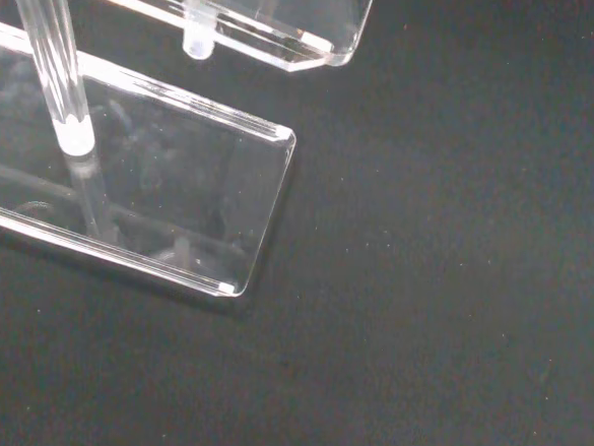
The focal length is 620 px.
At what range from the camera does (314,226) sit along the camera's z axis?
1.033 ft

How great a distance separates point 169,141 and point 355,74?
0.378ft

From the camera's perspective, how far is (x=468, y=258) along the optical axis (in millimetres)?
326

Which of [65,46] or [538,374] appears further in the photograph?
[538,374]

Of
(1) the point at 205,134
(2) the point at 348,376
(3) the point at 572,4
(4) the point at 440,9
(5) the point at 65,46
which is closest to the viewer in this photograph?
(5) the point at 65,46

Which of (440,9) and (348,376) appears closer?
(348,376)

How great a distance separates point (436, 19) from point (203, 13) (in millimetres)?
276

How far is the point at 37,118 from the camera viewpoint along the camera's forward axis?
304mm

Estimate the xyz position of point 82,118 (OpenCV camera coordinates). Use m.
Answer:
(-0.094, -0.046, 0.276)

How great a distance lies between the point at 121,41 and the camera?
332mm

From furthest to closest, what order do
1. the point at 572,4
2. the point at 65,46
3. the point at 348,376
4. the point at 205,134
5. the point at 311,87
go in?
the point at 572,4 > the point at 311,87 > the point at 205,134 > the point at 348,376 > the point at 65,46

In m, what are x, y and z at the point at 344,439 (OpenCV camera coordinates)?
(0.021, 0.097, 0.280)

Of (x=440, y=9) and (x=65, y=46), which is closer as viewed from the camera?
(x=65, y=46)

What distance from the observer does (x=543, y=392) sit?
1.008 ft

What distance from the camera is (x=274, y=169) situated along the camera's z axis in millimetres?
320

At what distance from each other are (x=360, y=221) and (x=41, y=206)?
155mm

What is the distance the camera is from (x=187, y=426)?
0.269 metres

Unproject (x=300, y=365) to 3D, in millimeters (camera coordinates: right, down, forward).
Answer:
(1, 66, 288)

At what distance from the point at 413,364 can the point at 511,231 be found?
95mm

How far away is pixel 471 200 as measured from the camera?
339 mm

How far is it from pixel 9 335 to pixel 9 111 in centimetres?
10.9

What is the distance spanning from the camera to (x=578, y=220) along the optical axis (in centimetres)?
34.8

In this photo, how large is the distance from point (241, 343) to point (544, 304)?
0.160m
